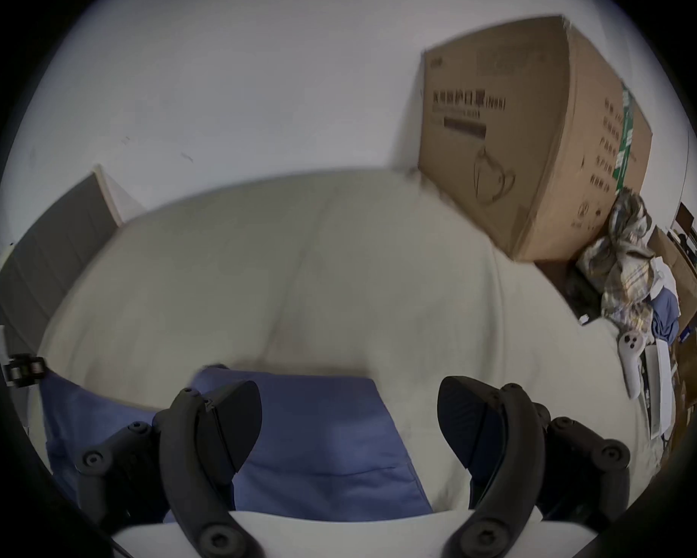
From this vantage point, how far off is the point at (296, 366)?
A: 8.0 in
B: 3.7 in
A
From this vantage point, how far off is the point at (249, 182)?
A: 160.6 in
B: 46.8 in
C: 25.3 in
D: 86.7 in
C
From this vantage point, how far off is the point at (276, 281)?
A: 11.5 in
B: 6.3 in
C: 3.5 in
A
